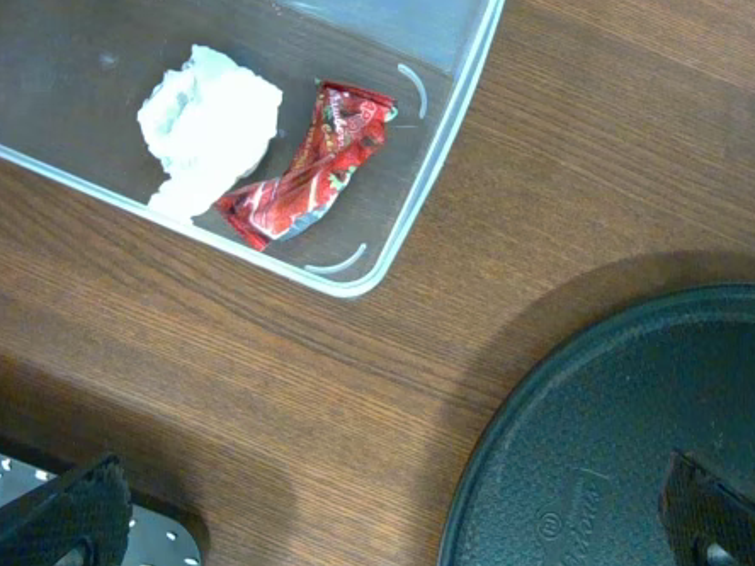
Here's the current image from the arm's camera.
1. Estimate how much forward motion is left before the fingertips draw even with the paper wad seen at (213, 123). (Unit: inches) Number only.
9.6
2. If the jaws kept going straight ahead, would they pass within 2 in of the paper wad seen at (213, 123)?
no
